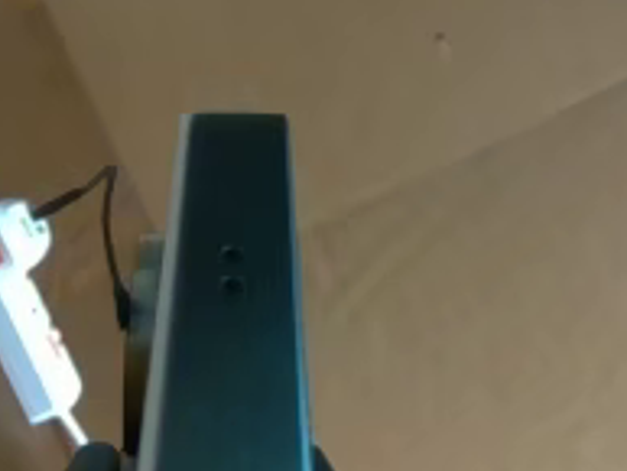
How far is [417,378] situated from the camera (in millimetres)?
1127

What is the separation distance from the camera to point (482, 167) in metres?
1.072

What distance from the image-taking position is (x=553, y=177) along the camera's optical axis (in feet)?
3.483

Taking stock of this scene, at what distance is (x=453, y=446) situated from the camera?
113.0 centimetres

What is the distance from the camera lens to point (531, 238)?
1.077 m

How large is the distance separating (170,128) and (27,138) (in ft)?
0.717

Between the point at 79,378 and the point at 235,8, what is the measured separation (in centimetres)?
47.1

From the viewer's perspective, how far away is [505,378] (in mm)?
1108

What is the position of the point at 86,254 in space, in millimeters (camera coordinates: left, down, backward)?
(209, 17, -957)

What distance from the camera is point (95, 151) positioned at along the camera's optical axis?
1098 millimetres

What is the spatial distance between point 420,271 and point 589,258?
0.164 m

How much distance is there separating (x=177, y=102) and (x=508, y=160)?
349 millimetres

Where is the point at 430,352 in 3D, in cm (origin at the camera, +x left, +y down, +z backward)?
(-11.6, 11.7, -111.9)

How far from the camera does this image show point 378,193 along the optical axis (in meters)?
1.098

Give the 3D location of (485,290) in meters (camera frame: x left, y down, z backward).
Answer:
(-0.169, 0.053, -1.096)

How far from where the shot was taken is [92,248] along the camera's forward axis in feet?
3.220
